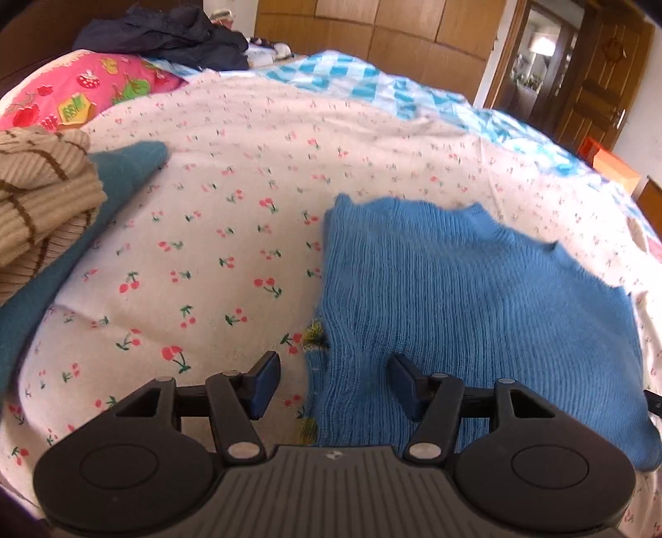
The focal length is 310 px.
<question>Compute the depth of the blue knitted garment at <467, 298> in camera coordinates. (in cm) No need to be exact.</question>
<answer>It's about 18 cm away.</answer>
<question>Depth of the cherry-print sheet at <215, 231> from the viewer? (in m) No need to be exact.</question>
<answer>I'd say 0.21 m.</answer>
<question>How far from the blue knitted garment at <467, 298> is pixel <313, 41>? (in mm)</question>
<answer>My estimate is 2263 mm.</answer>
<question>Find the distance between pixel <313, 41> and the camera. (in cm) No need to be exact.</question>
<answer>Its depth is about 164 cm.</answer>
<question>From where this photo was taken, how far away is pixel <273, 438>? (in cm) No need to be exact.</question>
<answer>13 cm.</answer>
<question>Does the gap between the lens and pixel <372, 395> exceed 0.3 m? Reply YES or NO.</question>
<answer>NO.</answer>
